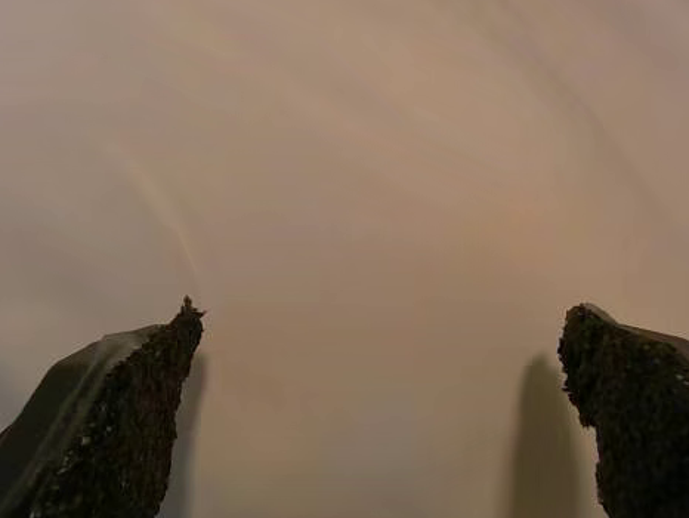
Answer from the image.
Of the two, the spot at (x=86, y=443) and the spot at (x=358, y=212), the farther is the spot at (x=358, y=212).
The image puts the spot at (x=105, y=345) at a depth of 84mm.
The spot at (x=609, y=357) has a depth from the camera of 92mm.
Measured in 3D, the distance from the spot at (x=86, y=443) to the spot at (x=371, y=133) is 86mm.
